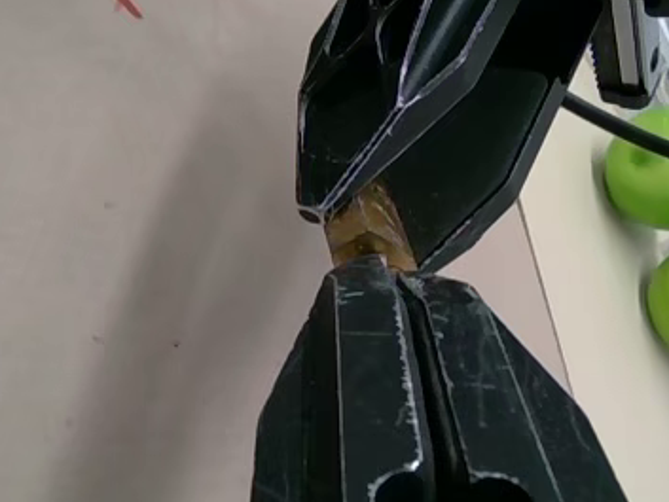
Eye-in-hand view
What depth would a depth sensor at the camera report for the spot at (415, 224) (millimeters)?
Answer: 147
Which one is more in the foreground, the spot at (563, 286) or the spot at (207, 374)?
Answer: spot at (207, 374)
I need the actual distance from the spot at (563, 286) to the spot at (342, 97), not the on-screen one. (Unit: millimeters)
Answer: 303
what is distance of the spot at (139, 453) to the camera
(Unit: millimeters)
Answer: 198
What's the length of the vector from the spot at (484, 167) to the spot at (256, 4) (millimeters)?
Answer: 174
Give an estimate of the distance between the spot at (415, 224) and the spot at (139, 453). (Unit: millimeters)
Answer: 104
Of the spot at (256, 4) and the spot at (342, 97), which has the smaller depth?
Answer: spot at (342, 97)
